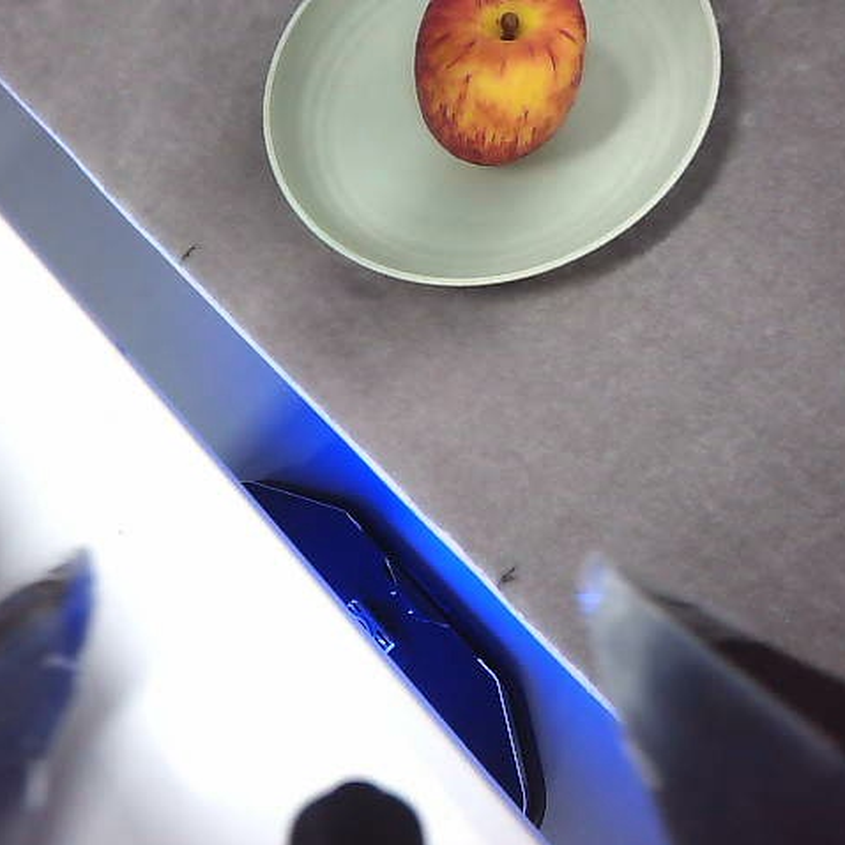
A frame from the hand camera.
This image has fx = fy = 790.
quick one: in the image, would the apple go down or up to get to the plate @ [423, 216]? Return JSON.
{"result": "down"}

Which lateral direction should the end effector move to get clear of the plate @ [423, 216]? Return JSON.
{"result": "left"}

Which horizontal direction in the frame should the gripper slide to get away from the apple? Return JSON.
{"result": "left"}

